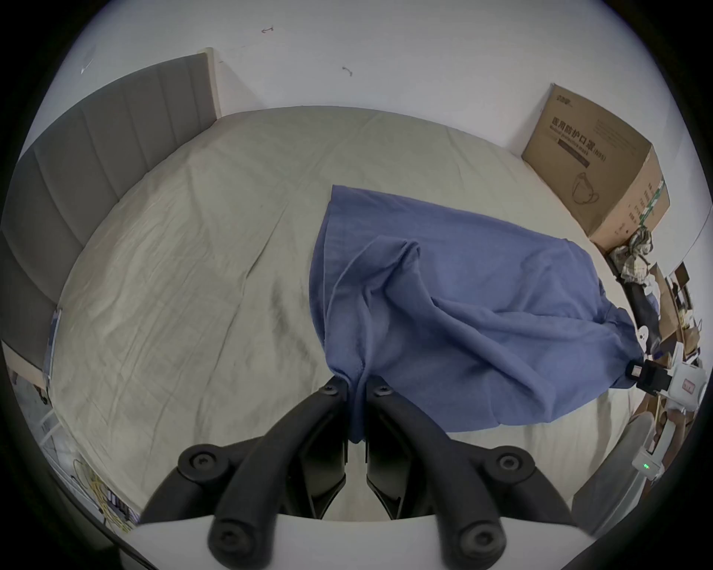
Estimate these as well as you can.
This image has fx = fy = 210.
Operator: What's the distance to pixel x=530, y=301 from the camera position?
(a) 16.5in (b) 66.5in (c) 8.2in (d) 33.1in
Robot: c
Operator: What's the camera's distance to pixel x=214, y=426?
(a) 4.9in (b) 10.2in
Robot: a
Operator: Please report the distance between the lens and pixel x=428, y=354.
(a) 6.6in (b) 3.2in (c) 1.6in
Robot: a
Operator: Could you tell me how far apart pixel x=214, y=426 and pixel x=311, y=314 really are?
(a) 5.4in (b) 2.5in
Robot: a
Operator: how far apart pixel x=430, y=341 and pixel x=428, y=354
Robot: 0.5in
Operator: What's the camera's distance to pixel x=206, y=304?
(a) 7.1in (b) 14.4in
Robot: a
